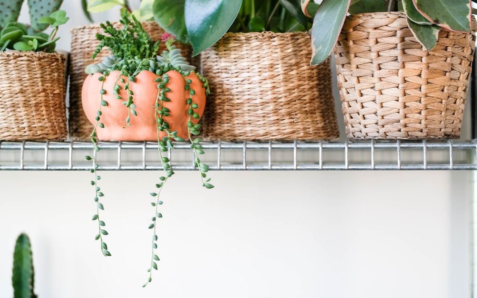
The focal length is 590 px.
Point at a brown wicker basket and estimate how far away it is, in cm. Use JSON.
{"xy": [266, 89], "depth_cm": 63.5}
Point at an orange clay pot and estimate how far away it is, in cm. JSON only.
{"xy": [142, 105], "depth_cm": 61.6}
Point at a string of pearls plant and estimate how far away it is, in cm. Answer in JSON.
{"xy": [163, 73], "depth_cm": 62.7}
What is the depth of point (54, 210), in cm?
81.5
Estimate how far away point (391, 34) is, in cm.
57.6
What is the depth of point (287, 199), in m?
0.796
